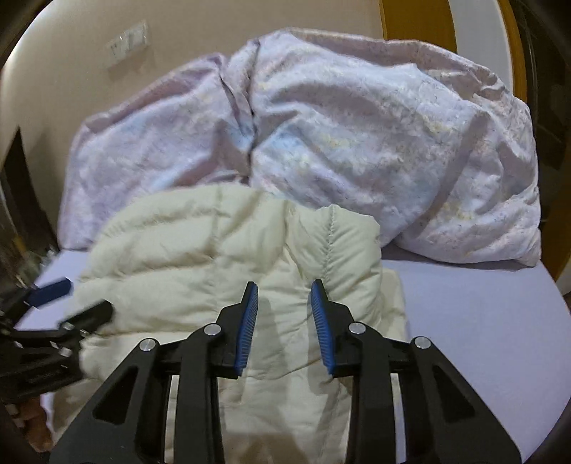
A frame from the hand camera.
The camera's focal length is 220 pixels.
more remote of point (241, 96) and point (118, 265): point (241, 96)
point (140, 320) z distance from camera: 11.9 centimetres
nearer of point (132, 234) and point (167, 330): point (167, 330)
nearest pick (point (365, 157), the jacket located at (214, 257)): the jacket located at (214, 257)
